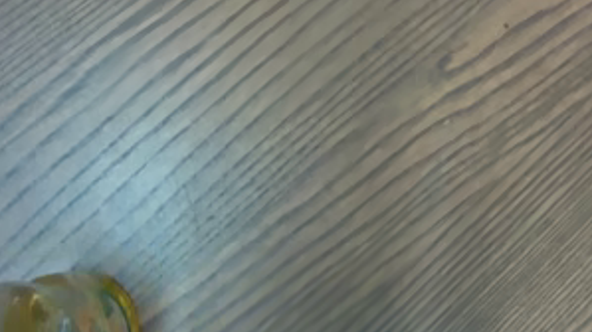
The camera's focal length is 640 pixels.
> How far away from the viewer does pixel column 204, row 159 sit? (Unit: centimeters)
Approximately 33.5 cm.
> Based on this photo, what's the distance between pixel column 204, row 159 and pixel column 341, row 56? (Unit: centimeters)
Around 9.1 cm, point to point.
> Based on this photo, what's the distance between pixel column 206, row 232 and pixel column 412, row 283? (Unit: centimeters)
About 11.2 cm apart.
